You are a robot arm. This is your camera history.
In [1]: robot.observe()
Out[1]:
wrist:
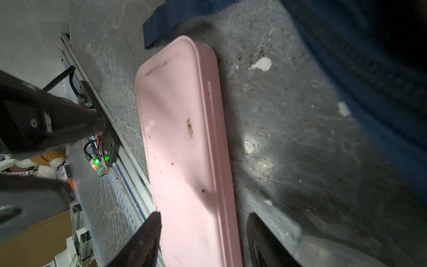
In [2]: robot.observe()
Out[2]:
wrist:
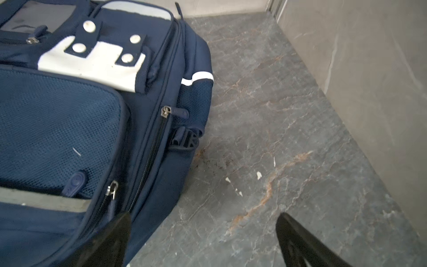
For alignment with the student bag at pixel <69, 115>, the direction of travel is left.
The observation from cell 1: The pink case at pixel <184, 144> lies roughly 5.0 cm from the fingertips.
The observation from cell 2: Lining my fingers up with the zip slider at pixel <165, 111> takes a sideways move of 4.6 cm to the left.
